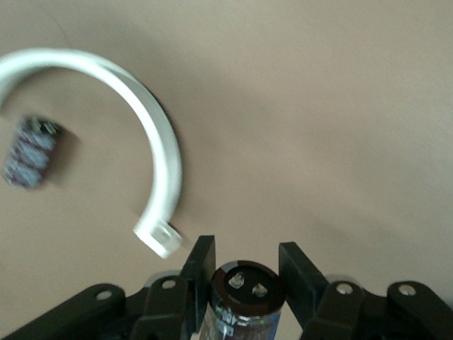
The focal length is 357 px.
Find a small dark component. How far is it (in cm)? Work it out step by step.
Position in the image: (32, 151)
Opposite edges: (18, 186), (44, 118)
Span in the image = sqrt((44 - 18)**2 + (186 - 118)**2) = 73 px
Actual span ~ 5.2 cm
Depth = focal length * actual span / span in the image = 357 * 5.2 / 73 = 25.4 cm
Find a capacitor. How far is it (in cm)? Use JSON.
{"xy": [241, 305], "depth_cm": 12.3}
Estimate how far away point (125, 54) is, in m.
0.254
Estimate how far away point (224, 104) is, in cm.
25.4
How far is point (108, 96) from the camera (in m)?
0.262
